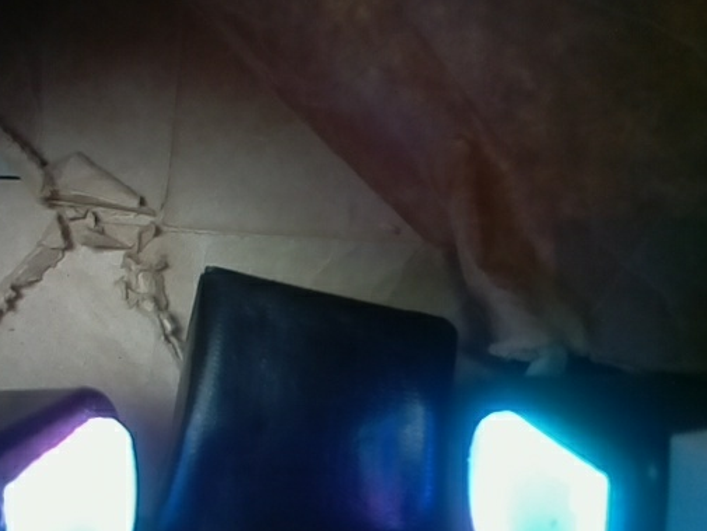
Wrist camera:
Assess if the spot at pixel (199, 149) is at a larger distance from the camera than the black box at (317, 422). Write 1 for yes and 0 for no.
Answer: 1
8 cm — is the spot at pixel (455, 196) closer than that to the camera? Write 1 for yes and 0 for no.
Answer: 0
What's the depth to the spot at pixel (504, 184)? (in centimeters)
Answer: I'd estimate 10.8 cm.
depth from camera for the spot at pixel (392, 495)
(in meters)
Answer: Maybe 0.077 m.
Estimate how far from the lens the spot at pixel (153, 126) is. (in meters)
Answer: 0.103 m, roughly.
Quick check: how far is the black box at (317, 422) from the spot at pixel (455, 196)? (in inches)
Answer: About 2.3 in.
